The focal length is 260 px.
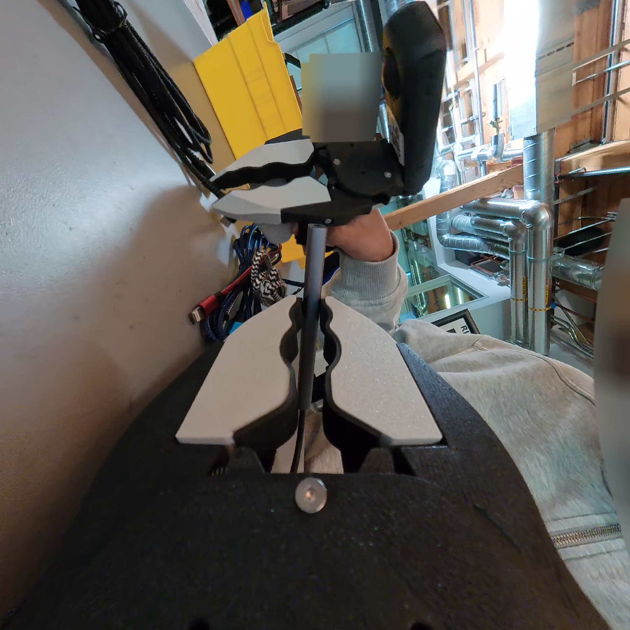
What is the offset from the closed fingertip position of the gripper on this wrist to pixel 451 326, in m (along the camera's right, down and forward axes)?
(0.491, 0.051, 0.807)

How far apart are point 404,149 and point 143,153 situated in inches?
6.72

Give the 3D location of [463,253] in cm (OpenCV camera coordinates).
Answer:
(229.2, -95.0, 408.1)

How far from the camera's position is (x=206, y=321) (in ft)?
0.489

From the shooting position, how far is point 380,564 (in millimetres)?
42

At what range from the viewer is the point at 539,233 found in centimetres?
220.8

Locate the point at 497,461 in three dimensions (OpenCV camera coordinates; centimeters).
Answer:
(4.1, 3.3, 5.9)

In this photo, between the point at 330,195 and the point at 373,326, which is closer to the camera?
the point at 373,326

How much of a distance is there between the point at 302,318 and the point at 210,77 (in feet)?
1.201

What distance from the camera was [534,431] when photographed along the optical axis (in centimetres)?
25.9

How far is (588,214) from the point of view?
266.7 cm

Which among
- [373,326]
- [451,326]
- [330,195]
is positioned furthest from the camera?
[451,326]

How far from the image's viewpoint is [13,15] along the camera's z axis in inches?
3.94

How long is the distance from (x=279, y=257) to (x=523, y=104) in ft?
9.607

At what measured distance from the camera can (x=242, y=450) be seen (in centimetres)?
6.0

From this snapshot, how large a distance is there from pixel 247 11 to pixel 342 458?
451.0cm

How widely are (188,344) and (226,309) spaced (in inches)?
1.30

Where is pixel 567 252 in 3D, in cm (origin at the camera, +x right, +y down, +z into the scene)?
(237.8, -59.3, 249.3)

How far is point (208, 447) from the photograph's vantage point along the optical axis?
6.2 cm

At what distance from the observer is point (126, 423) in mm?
90

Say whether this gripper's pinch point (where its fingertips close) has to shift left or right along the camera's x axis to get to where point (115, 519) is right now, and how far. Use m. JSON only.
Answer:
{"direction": "left", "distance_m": 0.036}

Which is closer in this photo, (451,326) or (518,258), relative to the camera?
(451,326)

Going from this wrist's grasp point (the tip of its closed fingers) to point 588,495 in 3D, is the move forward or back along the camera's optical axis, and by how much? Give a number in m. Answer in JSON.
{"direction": "forward", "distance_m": 0.076}

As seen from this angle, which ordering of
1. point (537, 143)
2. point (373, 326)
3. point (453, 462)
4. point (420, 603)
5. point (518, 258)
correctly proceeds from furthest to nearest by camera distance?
point (518, 258), point (537, 143), point (373, 326), point (453, 462), point (420, 603)

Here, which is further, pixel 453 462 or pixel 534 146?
pixel 534 146

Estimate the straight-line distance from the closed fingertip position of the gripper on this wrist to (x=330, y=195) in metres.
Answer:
0.106

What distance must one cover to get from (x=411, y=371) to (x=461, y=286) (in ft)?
13.716
